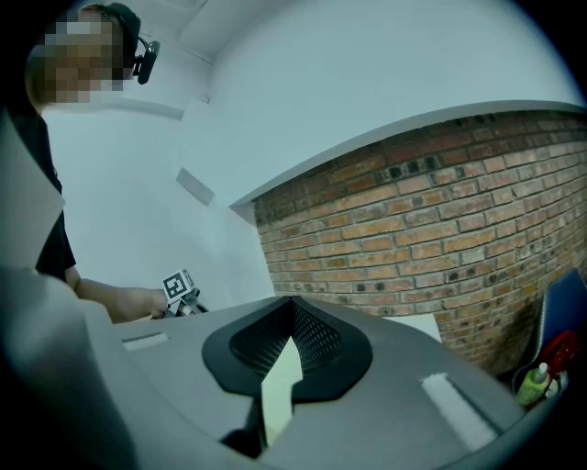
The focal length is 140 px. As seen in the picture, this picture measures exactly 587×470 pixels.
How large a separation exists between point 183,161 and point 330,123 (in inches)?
26.62

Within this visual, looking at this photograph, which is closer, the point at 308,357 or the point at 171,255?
the point at 308,357

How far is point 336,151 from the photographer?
1.299ft

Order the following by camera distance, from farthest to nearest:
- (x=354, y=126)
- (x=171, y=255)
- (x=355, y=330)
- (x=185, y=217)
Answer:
(x=185, y=217), (x=171, y=255), (x=354, y=126), (x=355, y=330)

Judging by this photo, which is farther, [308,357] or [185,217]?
[185,217]

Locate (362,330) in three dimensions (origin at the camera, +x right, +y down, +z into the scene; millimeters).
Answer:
(36, 53, 61)

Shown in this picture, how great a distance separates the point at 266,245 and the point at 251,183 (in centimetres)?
36.5

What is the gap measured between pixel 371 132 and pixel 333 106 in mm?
145

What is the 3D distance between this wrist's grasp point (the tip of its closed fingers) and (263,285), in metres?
0.734

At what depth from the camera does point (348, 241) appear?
529 millimetres

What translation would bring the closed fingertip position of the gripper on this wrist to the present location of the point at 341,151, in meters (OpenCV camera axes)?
(0.161, -0.316, 0.297)

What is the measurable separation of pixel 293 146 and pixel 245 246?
21.79 inches

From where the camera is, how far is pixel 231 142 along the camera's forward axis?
23.84 inches

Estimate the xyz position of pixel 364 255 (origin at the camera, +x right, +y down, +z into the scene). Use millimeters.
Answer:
(271, 94, 499)

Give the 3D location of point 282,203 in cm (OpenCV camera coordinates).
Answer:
(-5.8, -14.0, 68.0)

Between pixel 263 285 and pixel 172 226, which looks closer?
pixel 172 226

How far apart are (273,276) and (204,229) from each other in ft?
1.582

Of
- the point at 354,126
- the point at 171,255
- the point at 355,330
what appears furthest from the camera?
the point at 171,255

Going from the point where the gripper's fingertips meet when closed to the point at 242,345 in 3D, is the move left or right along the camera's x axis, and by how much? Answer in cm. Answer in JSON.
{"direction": "left", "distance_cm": 2.1}

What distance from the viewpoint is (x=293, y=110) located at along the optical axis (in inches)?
15.81

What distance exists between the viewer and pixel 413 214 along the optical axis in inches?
15.17

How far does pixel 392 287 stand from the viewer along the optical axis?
17.63 inches

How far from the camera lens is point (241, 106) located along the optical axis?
1.763 feet

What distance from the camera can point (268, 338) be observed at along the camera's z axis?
3.04 inches

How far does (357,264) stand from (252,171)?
58.1 centimetres

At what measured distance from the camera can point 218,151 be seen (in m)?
0.679

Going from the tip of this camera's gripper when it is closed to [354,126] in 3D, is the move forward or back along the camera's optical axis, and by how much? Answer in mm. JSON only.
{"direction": "forward", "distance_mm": 210}
